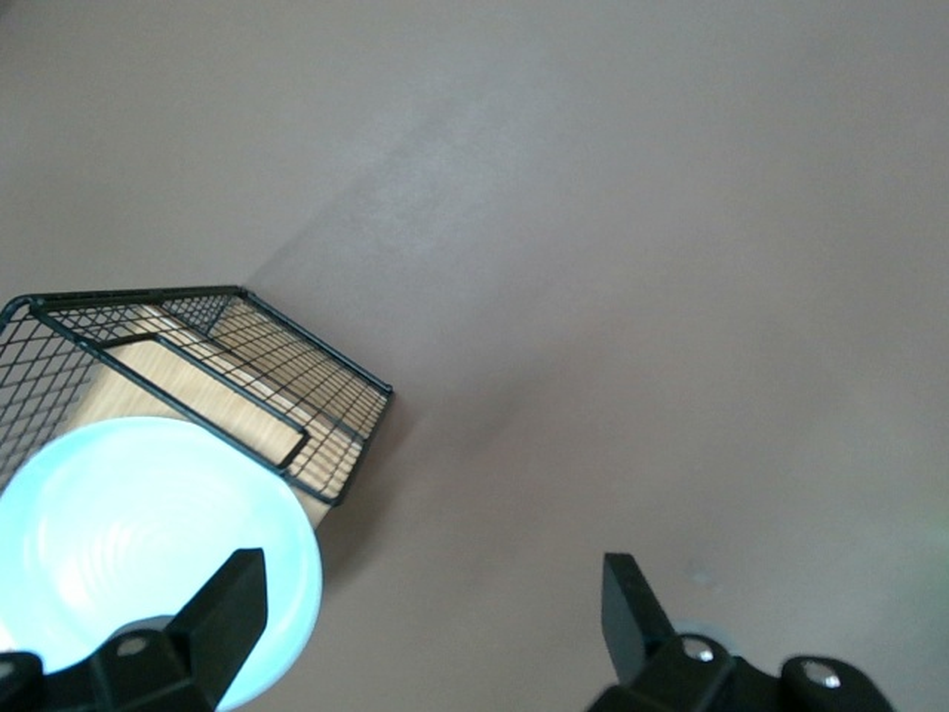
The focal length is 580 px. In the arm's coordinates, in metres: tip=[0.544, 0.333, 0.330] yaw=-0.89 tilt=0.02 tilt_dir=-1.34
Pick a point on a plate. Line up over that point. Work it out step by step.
Plate: at (123, 515)
Where the gripper would land: (456, 379)
Gap right in the image: about -0.196 m
Gap up in the image: about -0.053 m
Image right, in the arm's axes = (cos(yaw), sin(yaw)) = (cos(-0.89), sin(-0.89)) = (0.629, -0.777)
Image up, in the arm's axes = (-sin(yaw), cos(yaw)) = (0.777, 0.629)
Move = gap right * image right + gap up * image up = -0.196 * (0.629, -0.777) + (-0.053) * (0.777, 0.629) = (-0.164, 0.119) m
Target = tip + move = (0.544, 0.333) + (-0.164, 0.119) = (0.380, 0.452) m
Length of the move = sqrt((-0.164)^2 + 0.119^2) = 0.203 m
Lined up already (within 0.02 m)? 0.203 >= 0.02, so no
